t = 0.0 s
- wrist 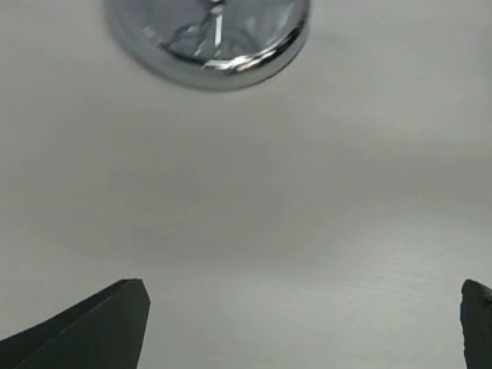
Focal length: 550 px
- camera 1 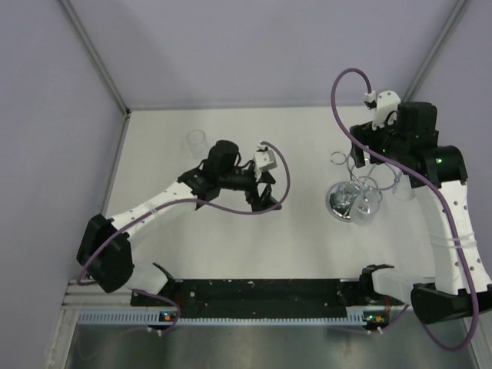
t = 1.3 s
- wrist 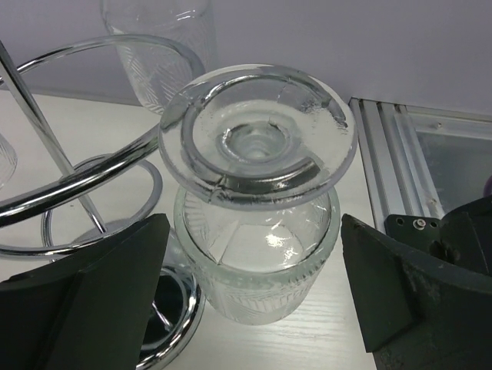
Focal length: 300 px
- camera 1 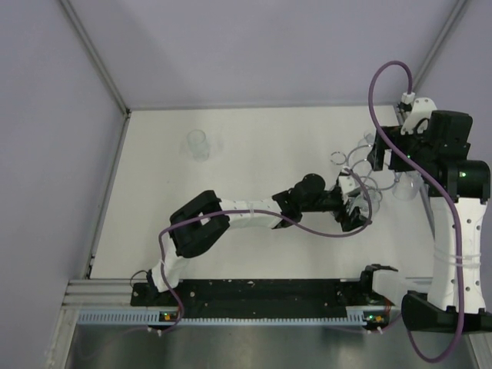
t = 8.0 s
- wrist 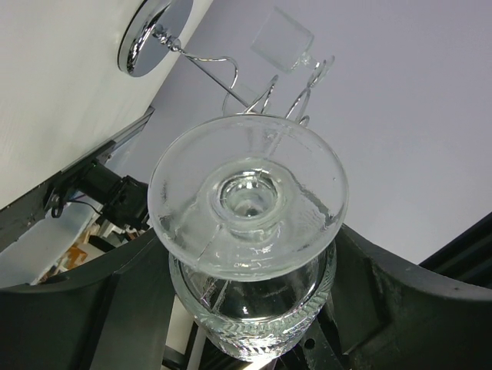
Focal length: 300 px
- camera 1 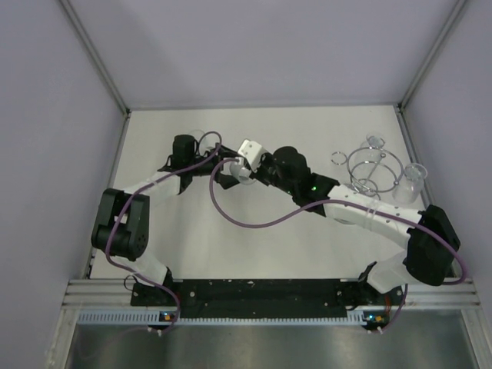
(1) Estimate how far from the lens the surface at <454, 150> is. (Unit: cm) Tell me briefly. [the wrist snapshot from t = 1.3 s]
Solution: About 43.3 centimeters from the camera.
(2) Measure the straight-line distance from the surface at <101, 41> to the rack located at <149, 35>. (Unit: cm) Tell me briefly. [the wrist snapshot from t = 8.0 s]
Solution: Roughly 7.0 centimeters.
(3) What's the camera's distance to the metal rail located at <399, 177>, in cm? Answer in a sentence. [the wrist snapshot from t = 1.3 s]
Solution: It's roughly 39.5 centimeters from the lens.
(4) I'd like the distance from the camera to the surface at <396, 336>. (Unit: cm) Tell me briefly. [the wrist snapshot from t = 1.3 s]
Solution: Somewhere near 9.0 centimeters.
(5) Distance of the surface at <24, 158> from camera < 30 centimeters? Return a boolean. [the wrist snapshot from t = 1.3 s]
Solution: False
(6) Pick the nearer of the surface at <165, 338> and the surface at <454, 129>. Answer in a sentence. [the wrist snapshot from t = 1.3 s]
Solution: I'd say the surface at <165, 338>.
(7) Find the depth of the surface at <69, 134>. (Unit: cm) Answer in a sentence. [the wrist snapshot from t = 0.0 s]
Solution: The depth is 37.4 centimeters.
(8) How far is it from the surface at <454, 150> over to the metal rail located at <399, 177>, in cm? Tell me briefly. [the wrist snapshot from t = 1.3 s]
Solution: Somewhere around 11.4 centimeters.
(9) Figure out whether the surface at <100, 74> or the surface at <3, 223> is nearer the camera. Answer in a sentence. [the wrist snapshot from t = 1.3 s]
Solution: It looks like the surface at <3, 223> is nearer.
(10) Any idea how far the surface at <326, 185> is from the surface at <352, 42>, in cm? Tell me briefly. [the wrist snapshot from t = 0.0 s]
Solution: approx 12.2 centimeters
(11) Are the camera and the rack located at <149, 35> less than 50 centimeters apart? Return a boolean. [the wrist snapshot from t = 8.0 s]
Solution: True
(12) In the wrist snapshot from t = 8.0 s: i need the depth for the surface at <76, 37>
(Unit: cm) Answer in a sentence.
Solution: I'd say 27.0 centimeters.
